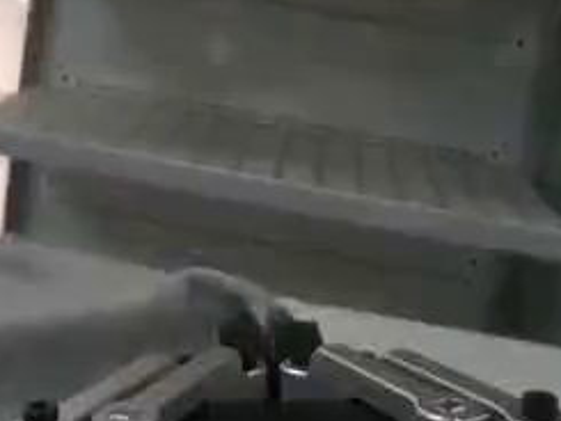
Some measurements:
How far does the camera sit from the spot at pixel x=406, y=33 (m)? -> 1.31
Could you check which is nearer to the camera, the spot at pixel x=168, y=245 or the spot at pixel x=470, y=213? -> spot at pixel x=470, y=213
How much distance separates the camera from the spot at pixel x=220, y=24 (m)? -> 1.33
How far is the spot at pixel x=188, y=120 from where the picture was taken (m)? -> 1.24
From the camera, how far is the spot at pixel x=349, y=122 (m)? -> 1.36
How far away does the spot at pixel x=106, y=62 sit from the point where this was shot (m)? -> 1.37
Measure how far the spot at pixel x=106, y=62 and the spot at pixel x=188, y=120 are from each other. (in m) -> 0.24
